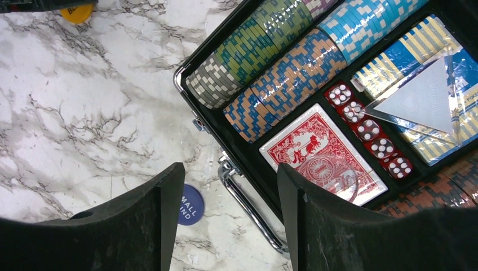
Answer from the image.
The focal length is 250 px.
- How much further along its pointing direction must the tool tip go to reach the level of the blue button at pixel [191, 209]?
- Approximately 3 centimetres.
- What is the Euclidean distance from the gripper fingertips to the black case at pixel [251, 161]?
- Around 6 centimetres to the black case at pixel [251, 161].
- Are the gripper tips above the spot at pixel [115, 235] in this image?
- Yes.
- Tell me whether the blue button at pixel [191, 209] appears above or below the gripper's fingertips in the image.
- The blue button at pixel [191, 209] appears below the gripper's fingertips in the image.
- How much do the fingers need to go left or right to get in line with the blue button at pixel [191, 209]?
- Roughly 5 centimetres to the left for the blue button at pixel [191, 209].
